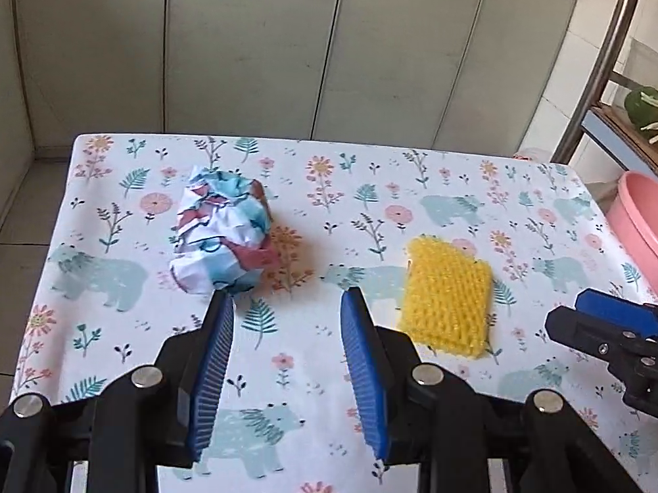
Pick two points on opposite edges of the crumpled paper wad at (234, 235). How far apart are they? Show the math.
True size ≈ 5.1 cm
Opposite edges: (175, 227), (269, 241)
Size in the image = √((269 − 175)² + (241 − 227)²) = 95 px
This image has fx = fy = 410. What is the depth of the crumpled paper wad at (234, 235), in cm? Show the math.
Distance = focal length × true size / size in the image = 410 × 5.1 / 95 = 22.0 cm
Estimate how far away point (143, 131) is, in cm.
101.3
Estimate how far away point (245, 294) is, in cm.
23.2
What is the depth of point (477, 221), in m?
0.319
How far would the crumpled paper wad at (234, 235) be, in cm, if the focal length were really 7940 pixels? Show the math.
Distance = focal length × true size / size in the image = 7940 × 5.1 / 95 = 426.3 cm
